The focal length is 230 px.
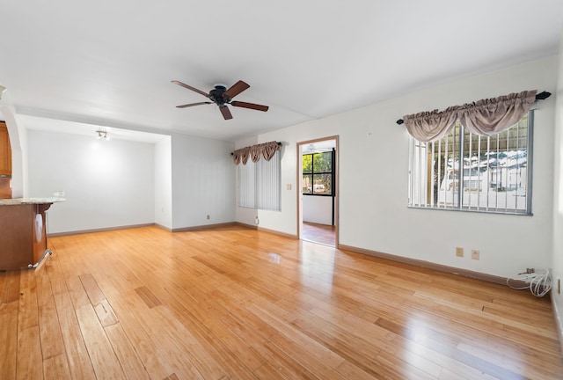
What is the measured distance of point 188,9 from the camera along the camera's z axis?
1.75 meters

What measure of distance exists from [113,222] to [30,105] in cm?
309

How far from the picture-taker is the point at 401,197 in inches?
136

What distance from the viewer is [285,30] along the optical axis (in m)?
1.98

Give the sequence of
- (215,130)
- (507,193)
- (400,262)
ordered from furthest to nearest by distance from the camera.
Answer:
(215,130) → (400,262) → (507,193)

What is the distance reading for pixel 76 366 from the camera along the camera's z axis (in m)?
1.51

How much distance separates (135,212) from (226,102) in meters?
4.80

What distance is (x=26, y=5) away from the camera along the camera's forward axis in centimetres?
169

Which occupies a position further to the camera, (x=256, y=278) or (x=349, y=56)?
(x=256, y=278)

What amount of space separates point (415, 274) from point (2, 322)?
166 inches

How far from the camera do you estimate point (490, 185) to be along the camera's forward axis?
9.09ft

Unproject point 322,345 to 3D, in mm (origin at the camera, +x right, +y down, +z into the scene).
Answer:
(299, 1135, 1715)

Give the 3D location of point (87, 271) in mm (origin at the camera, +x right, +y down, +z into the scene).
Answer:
(-2622, 1100, 3172)

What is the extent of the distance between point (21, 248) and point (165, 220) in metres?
2.80

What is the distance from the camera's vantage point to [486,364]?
1523mm

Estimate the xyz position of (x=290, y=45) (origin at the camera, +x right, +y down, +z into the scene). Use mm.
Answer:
(86, -1353, 2193)

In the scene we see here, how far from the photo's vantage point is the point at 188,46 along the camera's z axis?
7.19ft

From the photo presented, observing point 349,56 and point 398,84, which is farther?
point 398,84

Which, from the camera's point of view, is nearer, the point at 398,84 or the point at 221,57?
the point at 221,57

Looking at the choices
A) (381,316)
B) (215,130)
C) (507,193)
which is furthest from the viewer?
(215,130)

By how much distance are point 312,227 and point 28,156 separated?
21.4 feet

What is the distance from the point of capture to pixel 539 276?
2467 millimetres

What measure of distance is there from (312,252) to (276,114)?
255 centimetres
